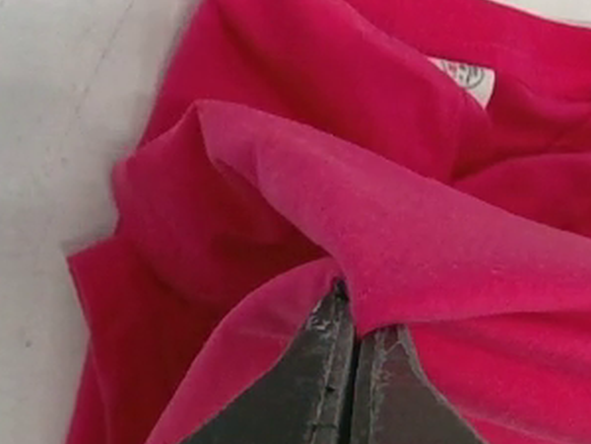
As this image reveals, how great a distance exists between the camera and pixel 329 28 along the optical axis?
253 mm

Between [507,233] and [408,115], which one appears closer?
[507,233]

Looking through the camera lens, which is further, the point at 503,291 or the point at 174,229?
the point at 174,229

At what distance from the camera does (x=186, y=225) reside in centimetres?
24.8

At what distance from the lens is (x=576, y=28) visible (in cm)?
31.7

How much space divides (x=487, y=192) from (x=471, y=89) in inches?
1.46

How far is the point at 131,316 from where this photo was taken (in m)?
0.255

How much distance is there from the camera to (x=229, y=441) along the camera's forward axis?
86 millimetres

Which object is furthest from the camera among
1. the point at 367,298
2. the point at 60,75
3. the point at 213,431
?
the point at 60,75

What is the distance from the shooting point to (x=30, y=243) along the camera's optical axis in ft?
0.811

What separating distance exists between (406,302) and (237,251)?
0.116 m

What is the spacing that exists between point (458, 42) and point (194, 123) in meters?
0.103

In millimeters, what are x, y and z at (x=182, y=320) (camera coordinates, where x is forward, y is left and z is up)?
(259, 33, -29)

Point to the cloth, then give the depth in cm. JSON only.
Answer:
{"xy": [586, 332], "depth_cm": 18.9}

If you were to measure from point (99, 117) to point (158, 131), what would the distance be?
17mm

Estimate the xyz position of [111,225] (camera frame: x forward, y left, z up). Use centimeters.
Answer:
(25.7, 5.3, -0.1)

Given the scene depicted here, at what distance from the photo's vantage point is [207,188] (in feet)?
0.803

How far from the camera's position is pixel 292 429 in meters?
0.089
